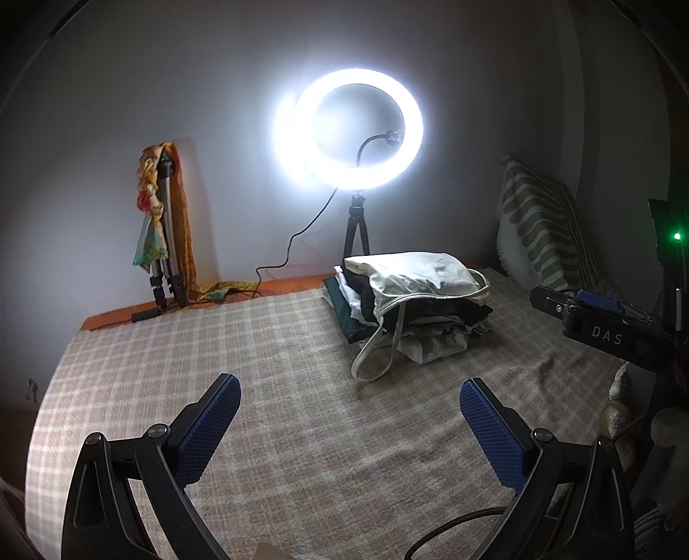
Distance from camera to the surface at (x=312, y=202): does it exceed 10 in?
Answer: Yes
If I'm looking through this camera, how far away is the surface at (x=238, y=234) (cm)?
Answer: About 52.1 cm
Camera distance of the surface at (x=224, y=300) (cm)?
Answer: About 50.9 cm
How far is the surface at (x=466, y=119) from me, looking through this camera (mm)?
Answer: About 582 mm
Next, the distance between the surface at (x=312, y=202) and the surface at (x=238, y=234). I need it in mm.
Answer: About 176 mm
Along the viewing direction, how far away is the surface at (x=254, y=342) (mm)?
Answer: About 405 mm
